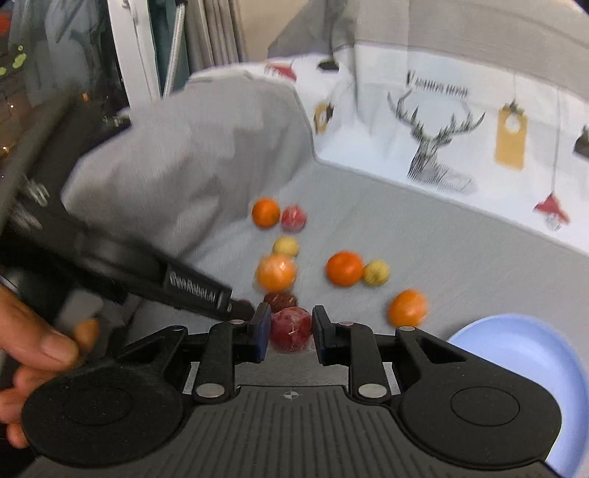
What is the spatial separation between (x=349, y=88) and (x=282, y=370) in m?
0.518

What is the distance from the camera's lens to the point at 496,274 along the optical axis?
0.259 meters

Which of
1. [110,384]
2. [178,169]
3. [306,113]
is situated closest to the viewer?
[110,384]

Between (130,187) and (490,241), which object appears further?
(490,241)

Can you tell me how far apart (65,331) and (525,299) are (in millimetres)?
402

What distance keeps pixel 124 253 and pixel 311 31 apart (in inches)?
28.49

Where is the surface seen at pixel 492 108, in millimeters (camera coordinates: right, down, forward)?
(363, -249, 354)

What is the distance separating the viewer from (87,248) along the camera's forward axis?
3.49 inches

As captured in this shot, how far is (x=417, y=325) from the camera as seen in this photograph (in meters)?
0.214

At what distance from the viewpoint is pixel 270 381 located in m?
0.208

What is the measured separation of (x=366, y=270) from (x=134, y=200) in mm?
235

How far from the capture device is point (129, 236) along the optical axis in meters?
0.097

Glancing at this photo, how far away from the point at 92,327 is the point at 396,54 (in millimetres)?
598

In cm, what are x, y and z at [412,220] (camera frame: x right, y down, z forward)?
(16.1, -3.4, 34.3)

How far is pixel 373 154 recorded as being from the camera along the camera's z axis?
1.530 ft

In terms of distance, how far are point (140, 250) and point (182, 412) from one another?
7.3 cm

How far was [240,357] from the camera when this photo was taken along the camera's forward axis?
97mm

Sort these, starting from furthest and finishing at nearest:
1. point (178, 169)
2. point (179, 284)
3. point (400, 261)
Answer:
point (400, 261) → point (178, 169) → point (179, 284)

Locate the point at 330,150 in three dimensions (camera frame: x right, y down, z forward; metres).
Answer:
(0.071, -0.171, 0.475)

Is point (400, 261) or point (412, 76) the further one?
point (412, 76)

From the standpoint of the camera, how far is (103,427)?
0.035 m

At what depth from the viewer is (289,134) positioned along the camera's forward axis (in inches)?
15.45

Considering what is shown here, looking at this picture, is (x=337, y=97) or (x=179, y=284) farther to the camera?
(x=337, y=97)
